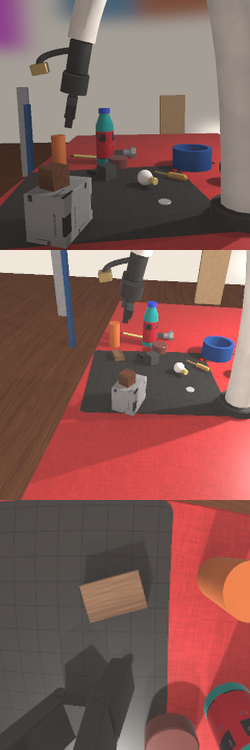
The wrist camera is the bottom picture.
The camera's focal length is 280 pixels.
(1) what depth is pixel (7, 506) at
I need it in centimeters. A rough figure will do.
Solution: That's 22 centimeters.
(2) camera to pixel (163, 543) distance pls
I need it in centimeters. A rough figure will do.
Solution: Pixel (163, 543) sits about 22 centimeters away.
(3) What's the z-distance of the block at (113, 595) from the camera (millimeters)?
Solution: Close to 215 millimeters.
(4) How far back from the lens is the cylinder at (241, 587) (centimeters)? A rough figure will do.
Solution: It's 14 centimeters away.
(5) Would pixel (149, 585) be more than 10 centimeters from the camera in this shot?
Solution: yes
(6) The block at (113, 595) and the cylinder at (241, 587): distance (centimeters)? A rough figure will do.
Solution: About 10 centimeters apart.
